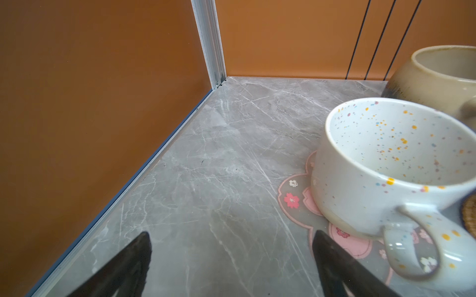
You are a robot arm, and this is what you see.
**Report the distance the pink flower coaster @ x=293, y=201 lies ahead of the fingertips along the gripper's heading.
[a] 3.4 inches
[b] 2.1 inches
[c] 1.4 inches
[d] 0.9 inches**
[a] 3.4 inches

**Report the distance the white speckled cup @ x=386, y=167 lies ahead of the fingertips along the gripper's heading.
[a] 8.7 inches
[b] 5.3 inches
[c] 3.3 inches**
[c] 3.3 inches

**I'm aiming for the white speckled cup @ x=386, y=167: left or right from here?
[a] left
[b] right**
[b] right

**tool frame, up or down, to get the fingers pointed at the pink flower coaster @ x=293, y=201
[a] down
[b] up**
[a] down

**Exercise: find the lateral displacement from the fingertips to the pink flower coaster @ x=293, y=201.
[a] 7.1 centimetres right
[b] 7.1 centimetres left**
[a] 7.1 centimetres right

